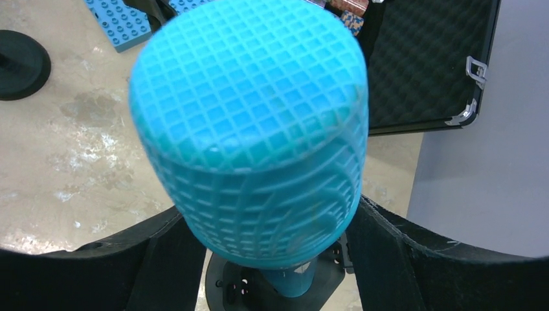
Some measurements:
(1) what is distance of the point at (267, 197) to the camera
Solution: Roughly 6.6 centimeters.
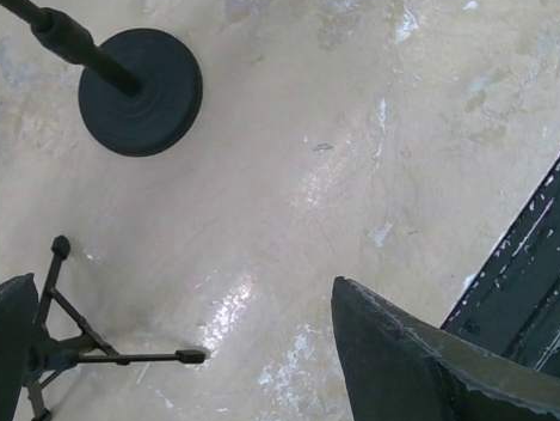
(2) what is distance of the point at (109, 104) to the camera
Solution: Roughly 41.9 centimeters.
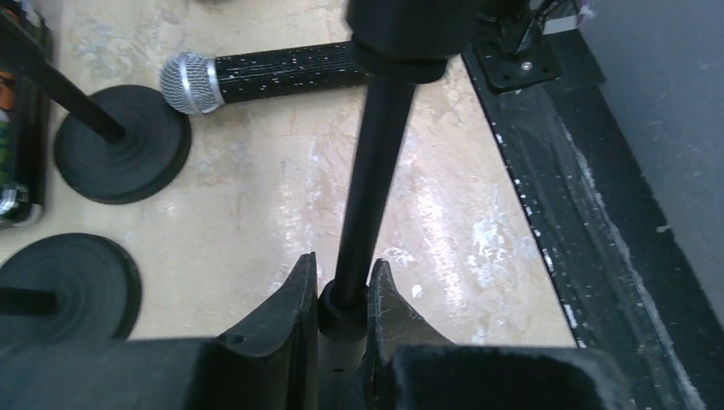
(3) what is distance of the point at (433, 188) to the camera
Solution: Roughly 31.7 centimeters.
